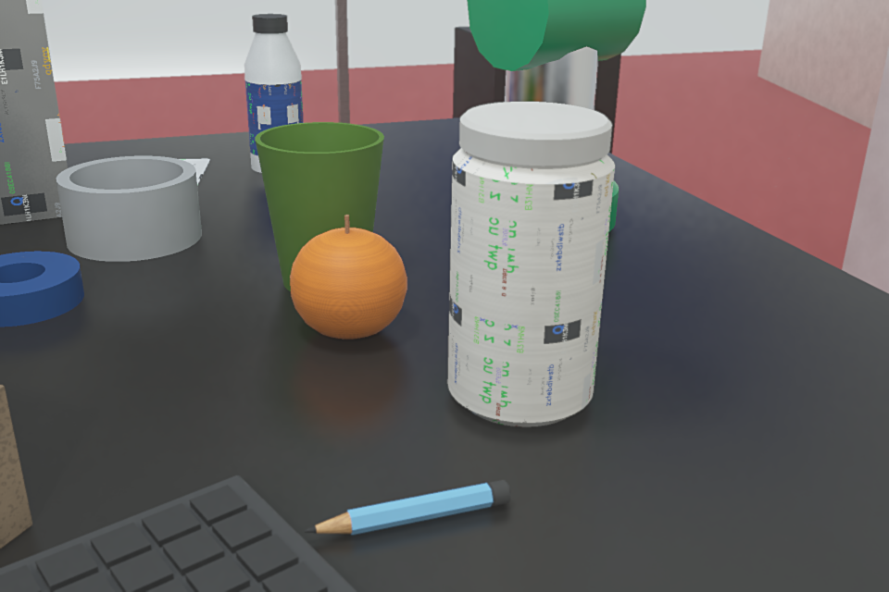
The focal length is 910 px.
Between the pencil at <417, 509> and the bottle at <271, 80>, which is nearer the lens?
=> The pencil.
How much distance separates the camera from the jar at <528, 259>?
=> Roughly 39.2 centimeters.
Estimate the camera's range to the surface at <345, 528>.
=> Roughly 35.3 centimeters.
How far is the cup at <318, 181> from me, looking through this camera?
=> Roughly 52.6 centimeters.
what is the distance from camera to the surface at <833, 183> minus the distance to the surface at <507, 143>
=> Roughly 294.2 centimeters.
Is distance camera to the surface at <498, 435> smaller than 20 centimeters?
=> No.
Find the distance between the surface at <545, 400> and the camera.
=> Roughly 42.1 centimeters.
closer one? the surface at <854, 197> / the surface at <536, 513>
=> The surface at <536, 513>.
